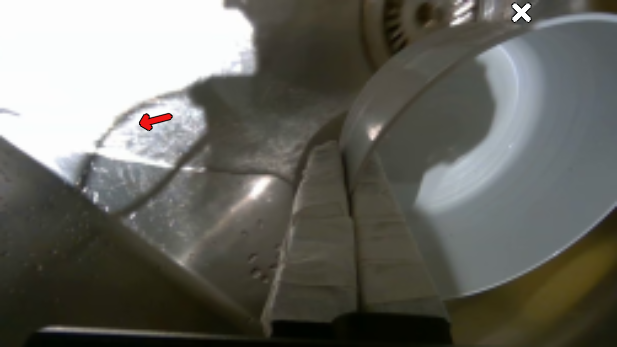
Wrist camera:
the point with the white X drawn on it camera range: 9.9 in
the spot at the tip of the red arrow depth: 9.2 in
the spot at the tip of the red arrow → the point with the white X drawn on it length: 11.8 in
